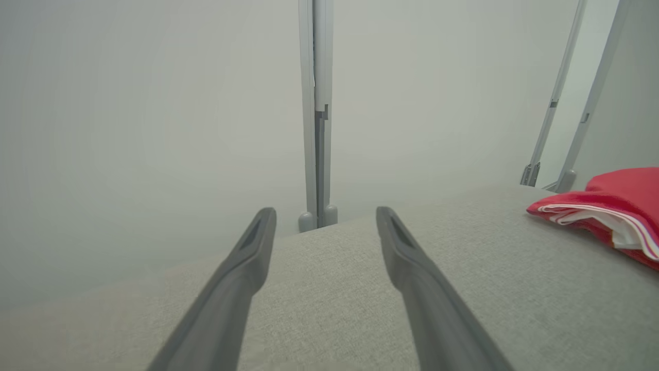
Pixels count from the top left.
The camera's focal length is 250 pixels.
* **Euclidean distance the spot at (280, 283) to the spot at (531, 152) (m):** 1.237
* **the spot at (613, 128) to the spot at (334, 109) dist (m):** 0.974
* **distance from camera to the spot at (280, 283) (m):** 0.254
